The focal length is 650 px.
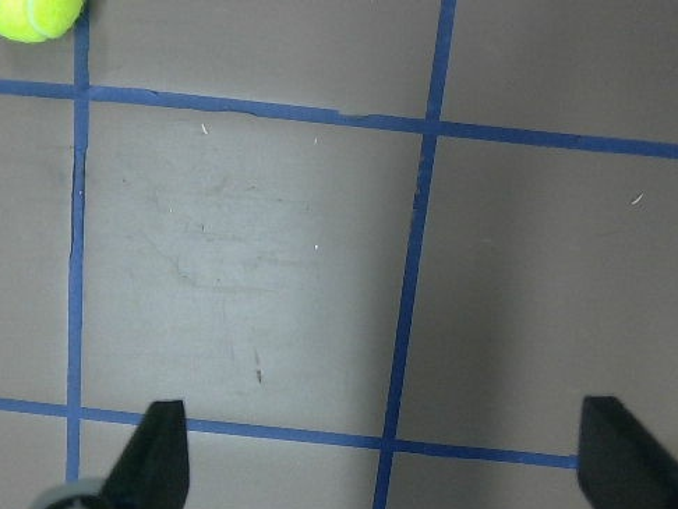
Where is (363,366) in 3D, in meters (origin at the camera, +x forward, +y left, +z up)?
(0.479, -0.018, -0.082)

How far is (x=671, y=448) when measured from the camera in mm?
491

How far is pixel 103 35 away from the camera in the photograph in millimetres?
431

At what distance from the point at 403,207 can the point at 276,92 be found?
0.381 feet

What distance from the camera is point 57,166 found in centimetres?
45.0

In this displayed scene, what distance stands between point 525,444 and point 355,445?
0.13 meters

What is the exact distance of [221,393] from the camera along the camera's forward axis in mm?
485

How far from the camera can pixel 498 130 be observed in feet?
1.45

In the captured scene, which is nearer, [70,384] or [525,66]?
[525,66]

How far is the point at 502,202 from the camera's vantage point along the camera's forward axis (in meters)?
0.45

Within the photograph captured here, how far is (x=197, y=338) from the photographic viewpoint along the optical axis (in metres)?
0.47

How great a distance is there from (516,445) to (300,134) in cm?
28.0

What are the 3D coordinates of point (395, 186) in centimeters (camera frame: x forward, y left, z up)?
(45.1, -3.9, 4.7)

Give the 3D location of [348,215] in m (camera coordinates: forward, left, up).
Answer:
(0.455, -0.006, 0.027)

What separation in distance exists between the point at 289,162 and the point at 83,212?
0.15m

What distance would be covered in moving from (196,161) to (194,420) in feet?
0.64

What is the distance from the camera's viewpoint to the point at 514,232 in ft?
1.50

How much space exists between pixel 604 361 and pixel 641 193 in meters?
0.12

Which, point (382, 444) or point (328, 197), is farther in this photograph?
point (382, 444)

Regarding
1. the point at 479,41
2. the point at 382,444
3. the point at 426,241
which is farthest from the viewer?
the point at 382,444

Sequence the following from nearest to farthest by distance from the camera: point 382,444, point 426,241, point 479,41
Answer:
point 479,41 < point 426,241 < point 382,444

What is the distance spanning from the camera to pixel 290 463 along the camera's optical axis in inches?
19.52
